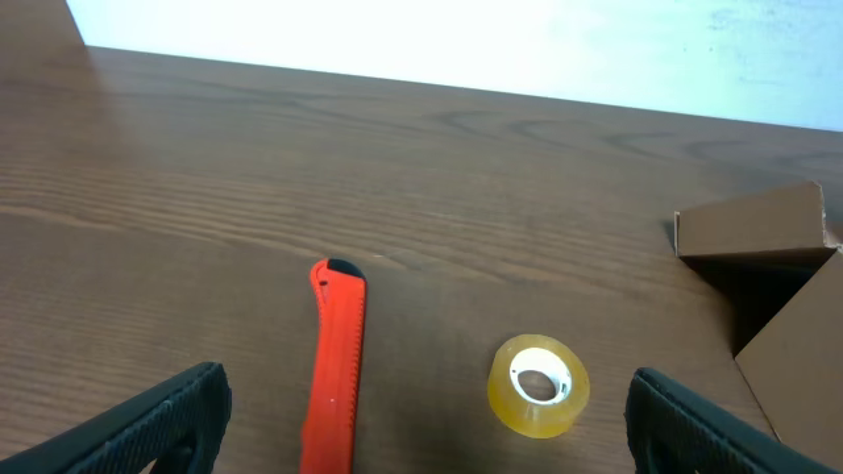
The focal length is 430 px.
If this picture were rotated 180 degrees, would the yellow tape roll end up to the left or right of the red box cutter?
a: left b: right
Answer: a: left
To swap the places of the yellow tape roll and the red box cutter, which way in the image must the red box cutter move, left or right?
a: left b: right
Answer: b: right
